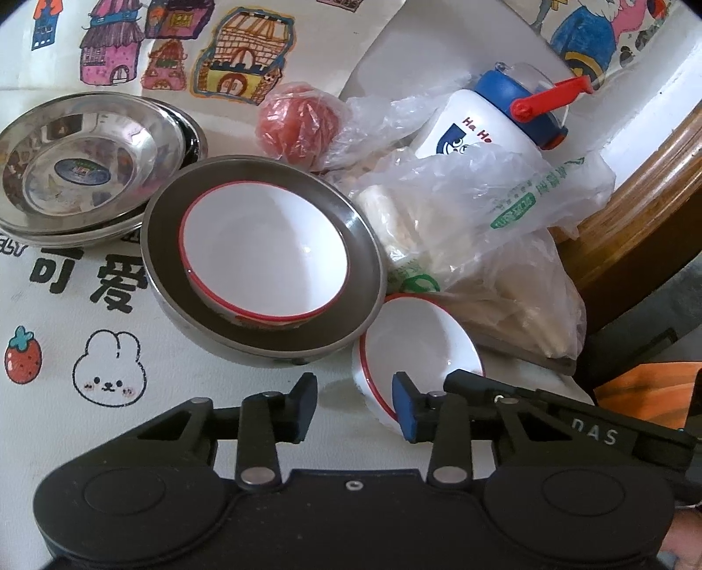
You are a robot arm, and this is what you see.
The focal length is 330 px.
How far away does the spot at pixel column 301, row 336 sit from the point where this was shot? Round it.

14 centimetres

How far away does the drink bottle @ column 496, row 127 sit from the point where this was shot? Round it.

22 centimetres

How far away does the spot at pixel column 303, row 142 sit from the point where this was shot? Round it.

23 centimetres

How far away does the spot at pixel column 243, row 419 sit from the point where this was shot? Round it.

8 centimetres

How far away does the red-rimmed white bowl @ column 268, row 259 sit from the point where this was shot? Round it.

16 centimetres

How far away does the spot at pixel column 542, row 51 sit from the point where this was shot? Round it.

22 centimetres

